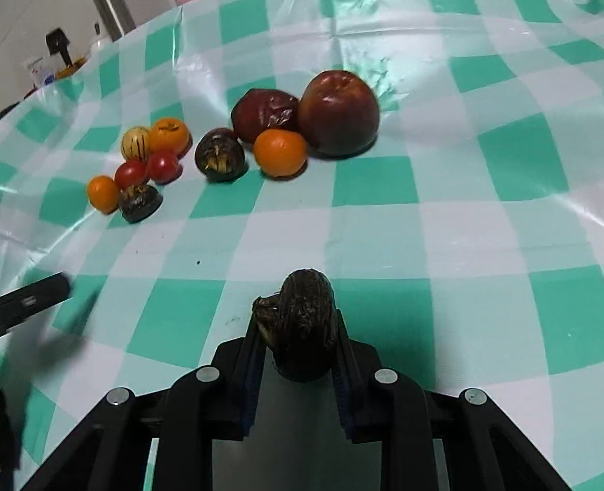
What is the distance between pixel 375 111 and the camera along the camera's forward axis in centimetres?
20.2

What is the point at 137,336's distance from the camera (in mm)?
157

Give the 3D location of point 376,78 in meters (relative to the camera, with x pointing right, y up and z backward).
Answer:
(0.069, 0.153, -0.235)

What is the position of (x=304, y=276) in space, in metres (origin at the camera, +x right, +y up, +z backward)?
(0.001, -0.011, -0.108)

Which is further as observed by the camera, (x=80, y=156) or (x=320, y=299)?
(x=80, y=156)

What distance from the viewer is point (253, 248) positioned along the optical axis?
182 mm

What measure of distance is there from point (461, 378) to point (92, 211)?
36.9 cm

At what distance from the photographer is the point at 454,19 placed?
202 millimetres

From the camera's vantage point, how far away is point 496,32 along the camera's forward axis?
19.2 cm

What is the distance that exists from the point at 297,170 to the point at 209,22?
222mm

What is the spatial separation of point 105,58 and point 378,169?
41.8 centimetres

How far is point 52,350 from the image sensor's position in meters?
0.164

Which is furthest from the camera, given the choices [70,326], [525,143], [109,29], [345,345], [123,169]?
[109,29]

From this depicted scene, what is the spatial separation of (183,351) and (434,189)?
18.2cm

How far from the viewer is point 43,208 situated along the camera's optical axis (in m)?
0.237

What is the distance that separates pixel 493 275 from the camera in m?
0.129

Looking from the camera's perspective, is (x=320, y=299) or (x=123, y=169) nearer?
(x=320, y=299)

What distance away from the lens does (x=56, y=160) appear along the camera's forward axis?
26.3 centimetres

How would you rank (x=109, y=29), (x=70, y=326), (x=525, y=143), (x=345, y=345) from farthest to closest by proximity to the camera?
(x=109, y=29), (x=70, y=326), (x=525, y=143), (x=345, y=345)

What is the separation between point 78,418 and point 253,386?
0.149 meters

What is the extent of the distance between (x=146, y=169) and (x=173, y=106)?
0.268 feet

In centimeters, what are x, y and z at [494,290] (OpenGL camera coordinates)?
(9.6, -2.2, -12.4)

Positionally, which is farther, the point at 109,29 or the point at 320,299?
the point at 109,29
